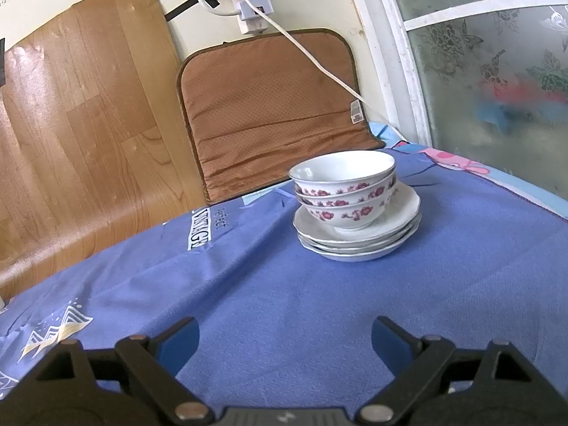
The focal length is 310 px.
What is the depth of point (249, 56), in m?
0.519
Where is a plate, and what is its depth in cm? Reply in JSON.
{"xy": [403, 207], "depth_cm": 25.0}
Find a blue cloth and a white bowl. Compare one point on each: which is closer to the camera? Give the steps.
Blue cloth: pixel (492, 266), depth: about 19.8 cm
White bowl: pixel (384, 184), depth: about 22.8 cm
Compare the depths: 19.8 < 22.8
Closer: blue cloth
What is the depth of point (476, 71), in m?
0.396
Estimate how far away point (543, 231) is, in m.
0.199
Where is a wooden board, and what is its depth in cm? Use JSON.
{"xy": [74, 158], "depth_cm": 53.3}
